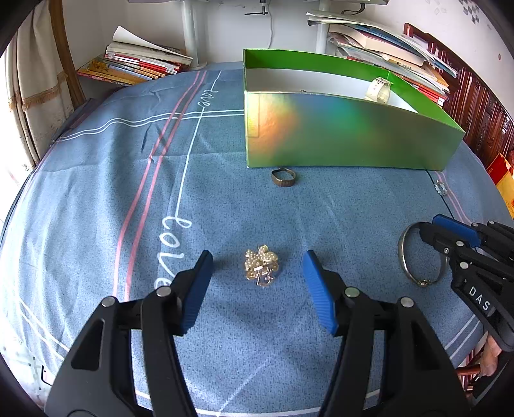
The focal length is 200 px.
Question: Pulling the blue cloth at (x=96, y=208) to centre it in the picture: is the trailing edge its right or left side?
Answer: left

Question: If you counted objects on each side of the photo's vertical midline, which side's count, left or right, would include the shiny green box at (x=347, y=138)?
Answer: right

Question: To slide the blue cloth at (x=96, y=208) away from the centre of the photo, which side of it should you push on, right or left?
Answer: right

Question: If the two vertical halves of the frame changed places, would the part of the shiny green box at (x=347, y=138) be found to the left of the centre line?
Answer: yes

